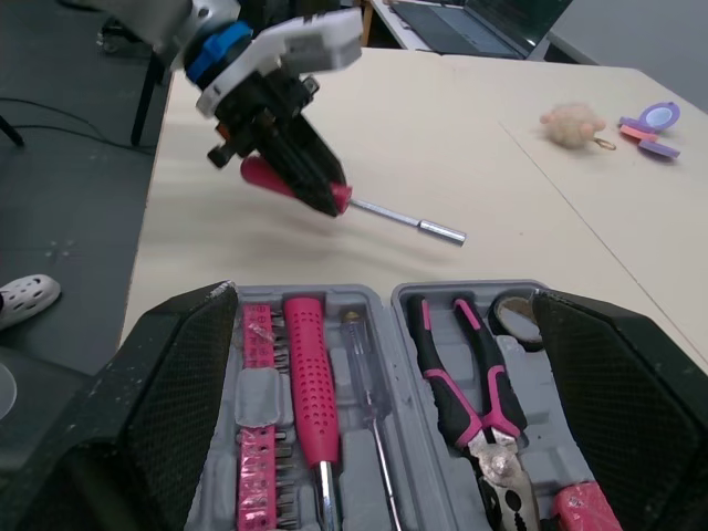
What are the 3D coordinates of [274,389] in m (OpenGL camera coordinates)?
(-0.041, -0.062, -0.222)

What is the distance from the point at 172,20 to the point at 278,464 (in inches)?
9.84

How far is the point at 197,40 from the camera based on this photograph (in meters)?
0.253

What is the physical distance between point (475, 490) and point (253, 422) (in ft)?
0.362

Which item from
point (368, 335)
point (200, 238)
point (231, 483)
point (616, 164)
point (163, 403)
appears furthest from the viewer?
point (616, 164)

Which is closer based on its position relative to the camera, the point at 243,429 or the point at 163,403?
the point at 163,403

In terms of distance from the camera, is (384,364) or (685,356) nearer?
(685,356)

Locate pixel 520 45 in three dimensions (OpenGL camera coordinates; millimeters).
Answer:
(394, 531, -1015)

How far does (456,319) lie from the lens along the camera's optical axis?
0.949 feet

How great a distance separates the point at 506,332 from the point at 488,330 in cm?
1.6

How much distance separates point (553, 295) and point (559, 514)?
16.4 cm

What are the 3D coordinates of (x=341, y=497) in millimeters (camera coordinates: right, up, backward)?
(-6, -103, -193)

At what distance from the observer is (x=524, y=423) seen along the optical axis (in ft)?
0.754

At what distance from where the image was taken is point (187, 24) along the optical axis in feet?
0.818

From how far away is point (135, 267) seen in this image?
0.963ft

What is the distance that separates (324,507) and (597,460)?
0.479 ft

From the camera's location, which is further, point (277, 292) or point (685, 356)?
point (277, 292)

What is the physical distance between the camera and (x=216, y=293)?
3.50 inches

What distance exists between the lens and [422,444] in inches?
8.33

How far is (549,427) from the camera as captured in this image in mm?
240

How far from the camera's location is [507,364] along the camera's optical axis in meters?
0.256

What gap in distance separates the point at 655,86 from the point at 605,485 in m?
0.868

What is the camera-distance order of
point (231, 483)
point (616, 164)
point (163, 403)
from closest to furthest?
point (163, 403), point (231, 483), point (616, 164)
